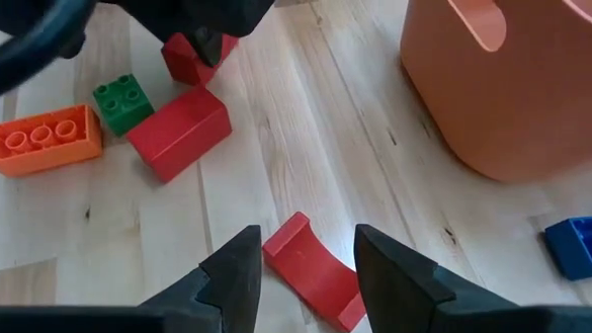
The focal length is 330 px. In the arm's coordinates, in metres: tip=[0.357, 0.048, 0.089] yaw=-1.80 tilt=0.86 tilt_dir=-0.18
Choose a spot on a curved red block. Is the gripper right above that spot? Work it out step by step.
Curved red block: at (314, 268)
Going straight down, the gripper lands at: (299, 290)
Error right in the picture ≈ 0.009 m
Error up in the picture ≈ 0.011 m
Picture right, in the arm's axes = (cos(yaw), sin(yaw)) = (cos(-1.80), sin(-1.80)) = (-0.227, -0.974)
Picture up, in the arm's axes = (-sin(yaw), cos(yaw)) = (0.974, -0.227)
Move = error right × picture right + error up × picture up = 0.009 × (-0.227, -0.974) + 0.011 × (0.974, -0.227) = (0.009, -0.011) m
New position = tip + move = (0.357, 0.048) + (0.009, -0.011) = (0.366, 0.037) m
Length of the move = √(0.009² + (-0.011)²) = 0.014 m
Lined up (within 0.02 m)? 0.014 < 0.02, so yes
